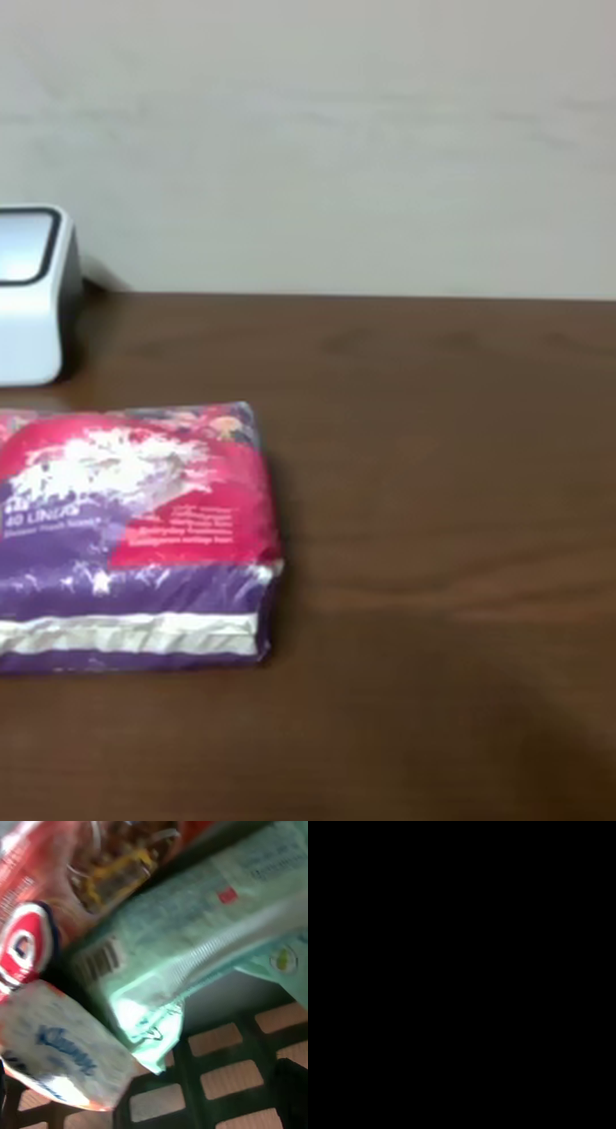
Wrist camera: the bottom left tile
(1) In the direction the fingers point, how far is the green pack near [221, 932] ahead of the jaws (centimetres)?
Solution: 1.9 centimetres
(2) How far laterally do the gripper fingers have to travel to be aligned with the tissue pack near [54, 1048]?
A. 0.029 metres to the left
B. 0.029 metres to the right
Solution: A
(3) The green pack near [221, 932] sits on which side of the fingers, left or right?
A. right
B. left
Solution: A
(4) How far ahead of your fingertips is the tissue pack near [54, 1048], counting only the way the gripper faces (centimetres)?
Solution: 0.7 centimetres
